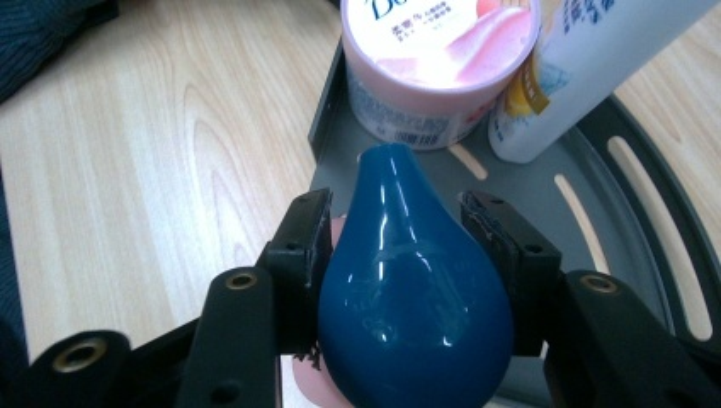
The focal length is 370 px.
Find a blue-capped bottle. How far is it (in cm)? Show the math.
Position in the image: (412, 288)
Opposite edges: (325, 276), (499, 276)
Size in the image = 499 - 325 = 174 px
Actual size ≈ 3.5 cm
Depth = focal length × actual size / size in the image = 370 × 3.5 / 174 = 7.4 cm
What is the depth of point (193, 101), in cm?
24.4
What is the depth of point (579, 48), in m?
0.139
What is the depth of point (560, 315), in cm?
7.1
